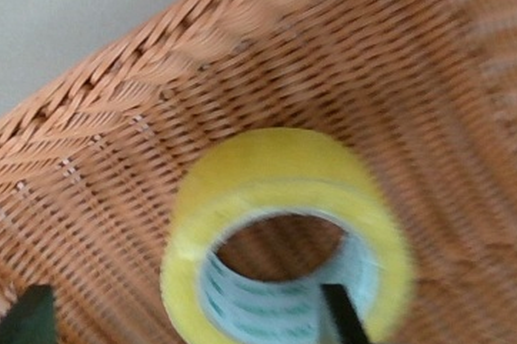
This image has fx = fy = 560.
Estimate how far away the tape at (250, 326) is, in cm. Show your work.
True size ~ 10.5 cm
Edges: (167, 310), (383, 202)
Size in the image = sqrt((383 - 167)**2 + (310 - 202)**2) = 241 px
Depth = focal length * true size / size in the image = 560 * 10.5 / 241 = 24.4 cm
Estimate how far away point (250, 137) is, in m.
0.27
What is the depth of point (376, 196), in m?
0.24
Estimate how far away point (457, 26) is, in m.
0.26
